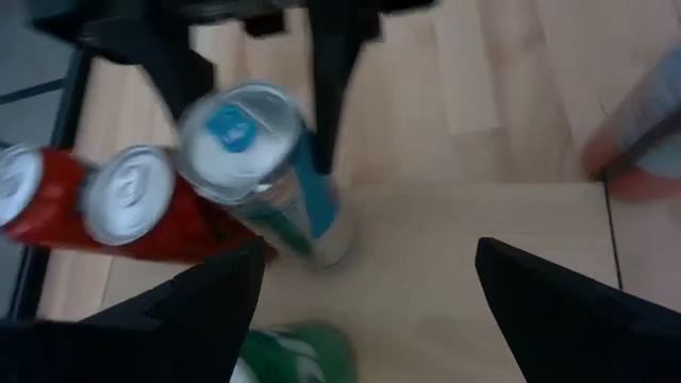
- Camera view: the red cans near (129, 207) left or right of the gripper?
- left
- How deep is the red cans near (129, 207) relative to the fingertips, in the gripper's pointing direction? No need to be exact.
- 0.06 metres
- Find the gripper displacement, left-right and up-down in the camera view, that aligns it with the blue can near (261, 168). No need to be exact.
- 0.04 metres to the left and 0.02 metres up
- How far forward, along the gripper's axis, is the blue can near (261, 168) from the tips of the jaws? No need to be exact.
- 0.03 metres
